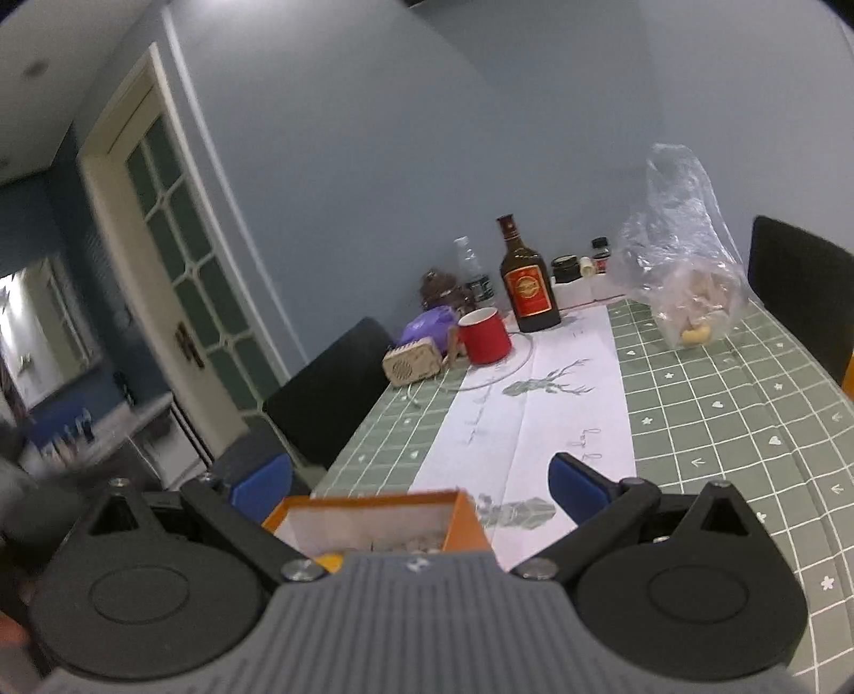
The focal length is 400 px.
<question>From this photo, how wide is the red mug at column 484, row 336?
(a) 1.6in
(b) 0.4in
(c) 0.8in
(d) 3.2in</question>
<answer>(d)</answer>
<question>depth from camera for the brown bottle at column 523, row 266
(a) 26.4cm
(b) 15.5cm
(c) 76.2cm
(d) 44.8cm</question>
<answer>(c)</answer>
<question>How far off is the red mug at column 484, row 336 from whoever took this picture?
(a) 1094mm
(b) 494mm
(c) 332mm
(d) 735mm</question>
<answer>(d)</answer>
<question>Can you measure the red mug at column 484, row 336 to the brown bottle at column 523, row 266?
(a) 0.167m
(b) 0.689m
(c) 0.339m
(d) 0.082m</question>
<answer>(a)</answer>
